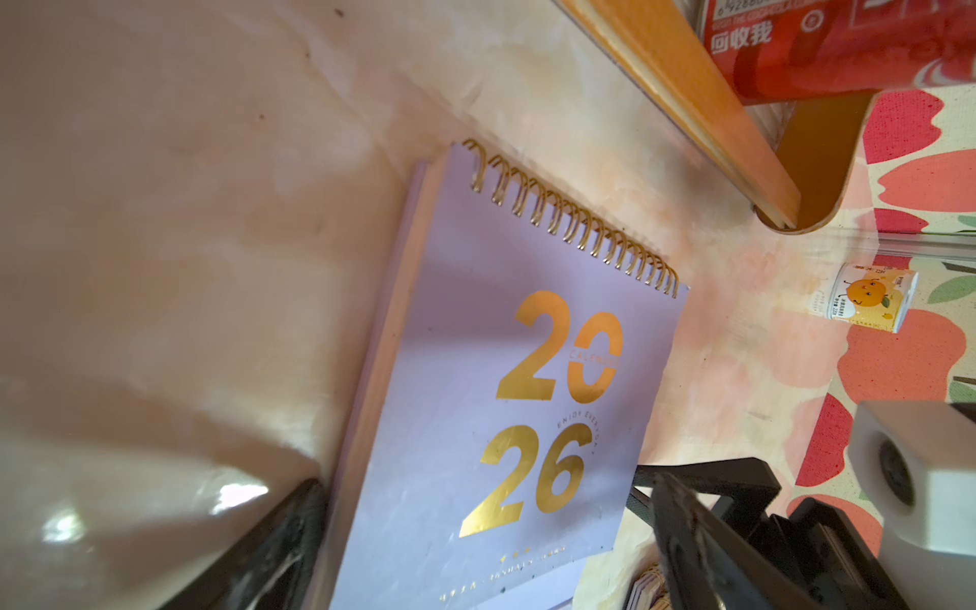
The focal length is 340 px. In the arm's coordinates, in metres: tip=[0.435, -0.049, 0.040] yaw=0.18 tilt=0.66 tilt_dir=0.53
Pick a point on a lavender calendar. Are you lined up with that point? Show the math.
Lavender calendar: at (507, 402)
Going straight down, the gripper lands at: (443, 447)
Error right in the image ≈ 0.027 m
Error up in the image ≈ 0.006 m
Image right, in the arm's axes = (cos(yaw), sin(yaw)) = (cos(0.18), sin(0.18)) = (0.984, 0.179)
Image up, in the arm's axes = (-sin(yaw), cos(yaw)) = (-0.179, 0.984)
Move = error right · image right + error up · image up = 0.027 · (0.984, 0.179) + 0.006 · (-0.179, 0.984) = (0.025, 0.011) m
Goal = tip + move = (0.435, -0.049) + (0.025, 0.011) = (0.460, -0.038) m
Length of the move = √(0.025² + 0.011²) = 0.027 m
Lined up (within 0.02 m)? 0.027 ≥ 0.02, so no
